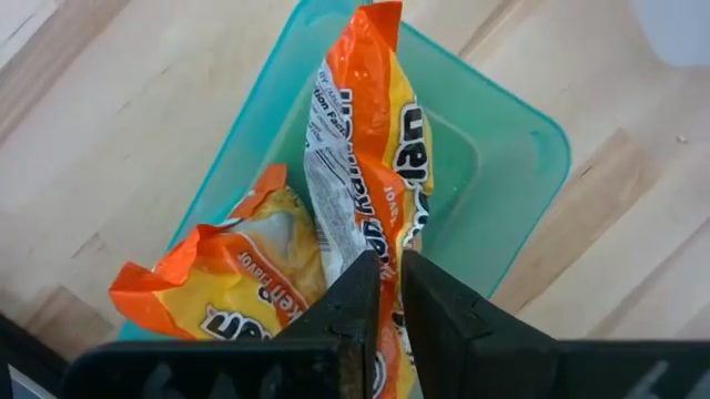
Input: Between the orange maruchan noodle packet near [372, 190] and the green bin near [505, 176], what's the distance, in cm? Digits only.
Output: 13.5
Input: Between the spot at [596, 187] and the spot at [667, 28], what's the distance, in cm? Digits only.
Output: 10.1
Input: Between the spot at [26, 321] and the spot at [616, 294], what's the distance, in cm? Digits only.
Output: 35.9
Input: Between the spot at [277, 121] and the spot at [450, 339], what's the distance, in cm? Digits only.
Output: 16.5
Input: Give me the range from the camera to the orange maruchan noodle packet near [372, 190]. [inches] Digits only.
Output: 4.3
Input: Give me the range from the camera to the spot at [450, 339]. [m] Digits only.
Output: 0.063
